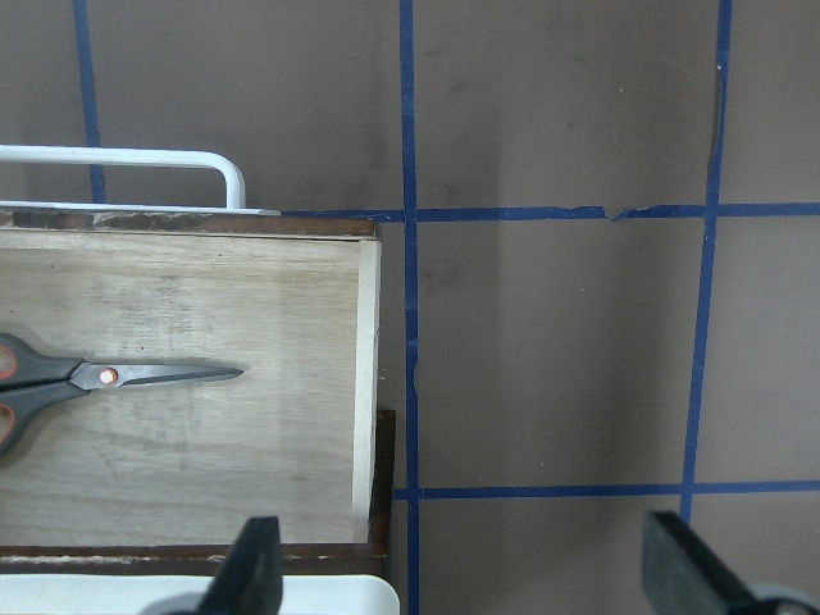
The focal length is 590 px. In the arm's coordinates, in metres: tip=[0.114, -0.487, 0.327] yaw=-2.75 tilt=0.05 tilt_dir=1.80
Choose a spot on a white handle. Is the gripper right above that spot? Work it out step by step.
White handle: pixel (9, 153)
Going straight down, the gripper lands at: (431, 323)
Offset right in the picture ~ -0.224 m
Offset up in the picture ~ 0.123 m
Picture right, in the arm's axes = (cos(yaw), sin(yaw)) = (cos(-2.75), sin(-2.75)) = (-0.924, -0.382)
Picture up, in the arm's axes = (-sin(yaw), cos(yaw)) = (0.382, -0.924)
Move = offset right * picture right + offset up * picture up = -0.224 * (-0.924, -0.382) + 0.123 * (0.382, -0.924) = (0.254, -0.028) m
Target = tip + move = (0.114, -0.487) + (0.254, -0.028) = (0.368, -0.515) m
Distance to move = sqrt(0.254**2 + (-0.028)**2) = 0.256 m
Lined up (within 0.02 m)? 0.256 >= 0.02, so no
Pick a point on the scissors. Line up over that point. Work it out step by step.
Scissors: pixel (35, 381)
Going straight down, the gripper lands at: (431, 323)
Offset right in the picture ~ -0.235 m
Offset up in the picture ~ -0.006 m
Picture right, in the arm's axes = (cos(yaw), sin(yaw)) = (cos(-2.75), sin(-2.75)) = (-0.924, -0.382)
Picture up, in the arm's axes = (-sin(yaw), cos(yaw)) = (0.382, -0.924)
Move = offset right * picture right + offset up * picture up = -0.235 * (-0.924, -0.382) + (-0.006) * (0.382, -0.924) = (0.215, 0.095) m
Target = tip + move = (0.114, -0.487) + (0.215, 0.095) = (0.329, -0.392) m
Distance to move = sqrt(0.215**2 + 0.095**2) = 0.235 m
Lined up already (within 0.02 m)? 0.235 >= 0.02, so no
